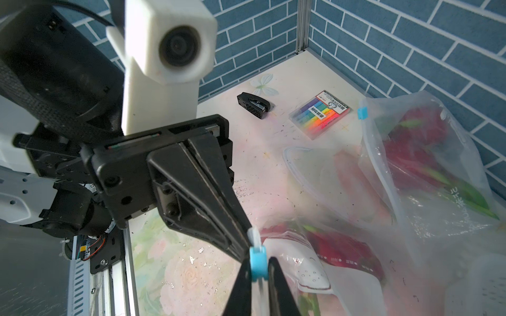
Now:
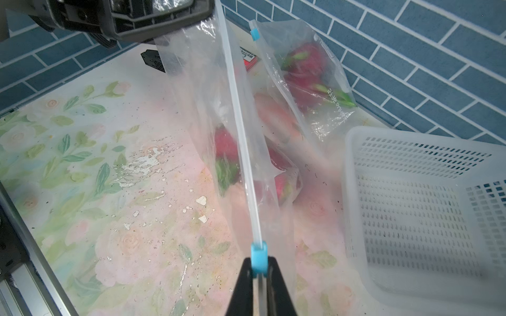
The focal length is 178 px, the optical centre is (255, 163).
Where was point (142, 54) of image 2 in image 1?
[238, 96]
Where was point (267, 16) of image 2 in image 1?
[371, 65]
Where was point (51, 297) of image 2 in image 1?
[129, 299]
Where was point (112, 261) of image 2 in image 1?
[174, 289]
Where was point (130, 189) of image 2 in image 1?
hidden
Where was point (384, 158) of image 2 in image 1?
out of view
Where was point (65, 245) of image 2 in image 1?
[147, 257]
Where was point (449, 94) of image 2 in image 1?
out of view
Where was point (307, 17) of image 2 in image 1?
[428, 73]
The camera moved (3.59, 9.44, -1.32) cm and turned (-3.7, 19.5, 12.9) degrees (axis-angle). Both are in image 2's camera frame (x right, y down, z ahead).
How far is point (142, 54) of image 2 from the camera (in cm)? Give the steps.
Same point in image 1: (238, 96)
Lens distortion: small, but non-square pixels can throw off triangulation
Depth by eye ≈ 50.1 cm
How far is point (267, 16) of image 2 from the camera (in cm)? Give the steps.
Same point in image 1: (371, 65)
Lens distortion: small, but non-square pixels can throw off triangulation
Depth by eye ≈ 54.7 cm
